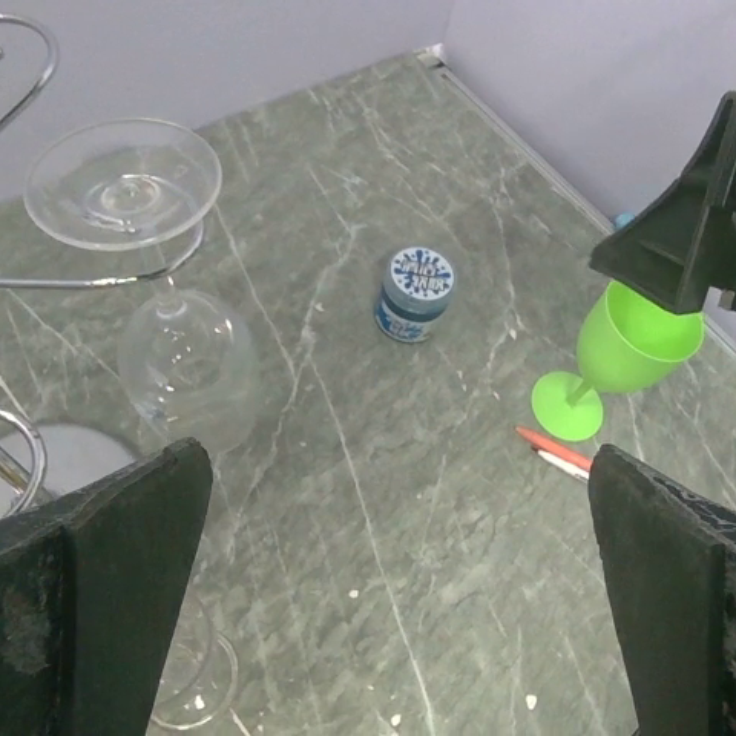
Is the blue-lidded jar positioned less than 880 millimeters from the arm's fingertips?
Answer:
yep
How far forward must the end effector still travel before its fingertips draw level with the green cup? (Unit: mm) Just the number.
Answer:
251
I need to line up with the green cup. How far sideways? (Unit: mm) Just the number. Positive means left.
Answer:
-164
